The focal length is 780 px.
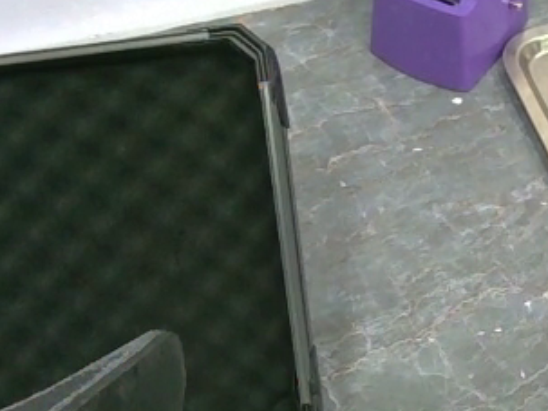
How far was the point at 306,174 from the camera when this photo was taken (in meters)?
0.559

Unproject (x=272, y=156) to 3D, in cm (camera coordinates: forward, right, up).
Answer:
(37.9, 0.1, 2.3)

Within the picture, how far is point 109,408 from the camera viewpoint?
0.387 ft

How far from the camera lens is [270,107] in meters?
0.378

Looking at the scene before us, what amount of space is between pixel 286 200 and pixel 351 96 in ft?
0.746

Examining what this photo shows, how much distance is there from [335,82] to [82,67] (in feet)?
0.826

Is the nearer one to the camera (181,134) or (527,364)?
(181,134)

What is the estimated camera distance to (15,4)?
685mm

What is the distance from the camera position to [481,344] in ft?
1.481

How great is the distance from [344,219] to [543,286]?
0.140 m

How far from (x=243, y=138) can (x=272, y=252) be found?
5.7cm

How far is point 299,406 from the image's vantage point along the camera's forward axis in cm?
37.9

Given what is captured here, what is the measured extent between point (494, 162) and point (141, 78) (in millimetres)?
257

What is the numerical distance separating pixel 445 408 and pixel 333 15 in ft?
1.161

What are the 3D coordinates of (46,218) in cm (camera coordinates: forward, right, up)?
(41.2, -11.0, -0.7)

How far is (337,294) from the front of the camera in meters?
0.494

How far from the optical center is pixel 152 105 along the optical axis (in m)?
0.396

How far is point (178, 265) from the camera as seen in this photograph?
0.403 m

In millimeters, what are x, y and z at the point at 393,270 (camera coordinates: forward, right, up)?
(495, 77, -42)
